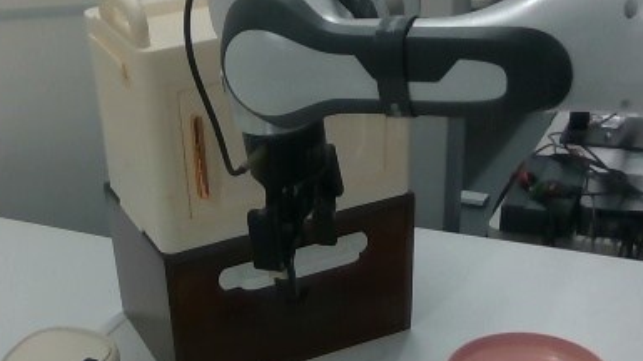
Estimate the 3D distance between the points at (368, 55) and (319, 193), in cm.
28.5
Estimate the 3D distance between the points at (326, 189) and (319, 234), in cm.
6.9
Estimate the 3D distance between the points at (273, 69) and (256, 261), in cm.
25.1
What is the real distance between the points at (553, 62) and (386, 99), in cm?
11.5
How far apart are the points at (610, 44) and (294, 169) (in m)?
0.333
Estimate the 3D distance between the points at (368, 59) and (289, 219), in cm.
27.5
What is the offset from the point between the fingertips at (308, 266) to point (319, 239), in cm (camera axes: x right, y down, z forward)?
1.5, -2.9, 3.0
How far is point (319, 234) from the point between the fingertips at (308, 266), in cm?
4.5
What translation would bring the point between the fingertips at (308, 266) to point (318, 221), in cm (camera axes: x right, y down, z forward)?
1.2, -4.7, 1.6
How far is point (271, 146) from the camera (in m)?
0.905
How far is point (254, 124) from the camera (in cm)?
88.8
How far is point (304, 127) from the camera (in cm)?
90.8
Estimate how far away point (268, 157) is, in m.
0.911
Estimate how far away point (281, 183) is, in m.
0.923
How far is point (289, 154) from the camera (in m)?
0.904
